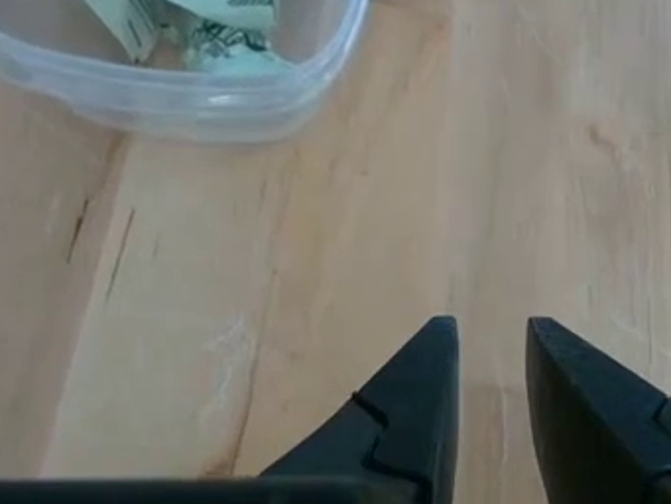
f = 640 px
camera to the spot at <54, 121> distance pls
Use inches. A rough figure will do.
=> Roughly 8 inches.
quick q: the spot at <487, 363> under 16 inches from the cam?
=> yes
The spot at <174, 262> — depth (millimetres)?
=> Maybe 186 millimetres.
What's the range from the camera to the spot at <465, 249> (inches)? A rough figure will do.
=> It's about 8 inches away.
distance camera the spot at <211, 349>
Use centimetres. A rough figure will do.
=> About 18 centimetres.
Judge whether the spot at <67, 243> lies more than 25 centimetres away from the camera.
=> no
